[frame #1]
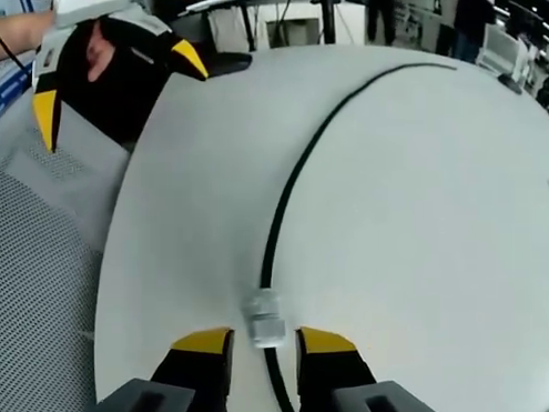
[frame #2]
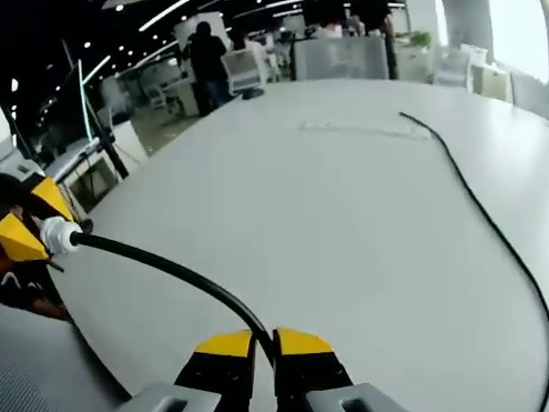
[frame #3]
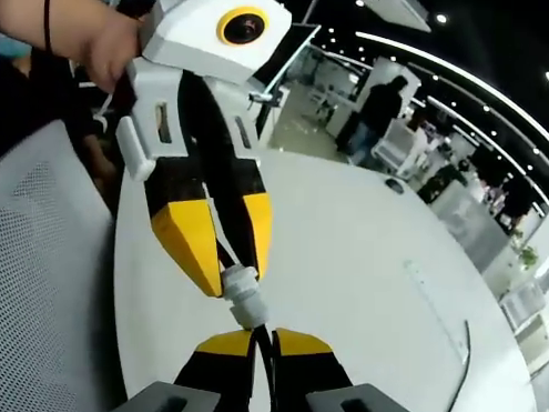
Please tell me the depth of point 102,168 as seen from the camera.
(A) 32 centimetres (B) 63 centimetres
B
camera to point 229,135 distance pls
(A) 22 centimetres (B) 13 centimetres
B
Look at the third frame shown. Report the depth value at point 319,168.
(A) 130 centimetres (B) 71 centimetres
B
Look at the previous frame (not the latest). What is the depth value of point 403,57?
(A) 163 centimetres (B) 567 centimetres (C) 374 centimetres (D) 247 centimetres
D
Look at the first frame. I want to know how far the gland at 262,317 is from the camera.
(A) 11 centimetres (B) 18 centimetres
A
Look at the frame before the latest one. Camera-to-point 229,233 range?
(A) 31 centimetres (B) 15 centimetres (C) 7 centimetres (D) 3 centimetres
A
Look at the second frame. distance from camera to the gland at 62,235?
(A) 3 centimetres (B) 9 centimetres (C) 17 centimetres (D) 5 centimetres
B
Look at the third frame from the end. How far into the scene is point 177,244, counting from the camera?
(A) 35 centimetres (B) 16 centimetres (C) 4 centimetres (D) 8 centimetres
B
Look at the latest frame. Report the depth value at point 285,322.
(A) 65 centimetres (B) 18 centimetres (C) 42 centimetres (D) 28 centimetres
D
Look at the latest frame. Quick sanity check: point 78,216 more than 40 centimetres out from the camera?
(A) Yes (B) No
B
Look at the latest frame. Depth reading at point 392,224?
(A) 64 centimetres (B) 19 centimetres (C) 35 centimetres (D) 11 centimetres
A
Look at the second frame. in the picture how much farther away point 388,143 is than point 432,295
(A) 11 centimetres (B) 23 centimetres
B
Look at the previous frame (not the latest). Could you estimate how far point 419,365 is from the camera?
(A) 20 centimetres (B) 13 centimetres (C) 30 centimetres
B
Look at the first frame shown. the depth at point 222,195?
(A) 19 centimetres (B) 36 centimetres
A
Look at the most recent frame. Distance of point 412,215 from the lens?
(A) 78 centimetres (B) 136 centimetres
A
